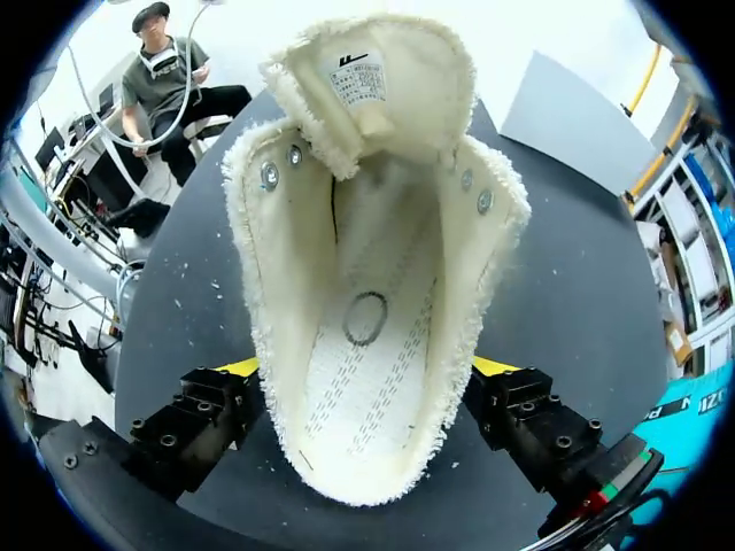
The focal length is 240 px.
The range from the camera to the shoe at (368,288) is 0.141 m.
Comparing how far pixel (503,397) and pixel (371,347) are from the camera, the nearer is pixel (503,397).
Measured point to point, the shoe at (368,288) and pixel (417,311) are 0.031 m apart.
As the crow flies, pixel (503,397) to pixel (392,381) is 0.064 m.
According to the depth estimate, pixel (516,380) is 0.068 m from the camera.
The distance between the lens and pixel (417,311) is 0.136 m.
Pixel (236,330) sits 0.134 m from the camera.
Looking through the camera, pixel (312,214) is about 0.113 m away.
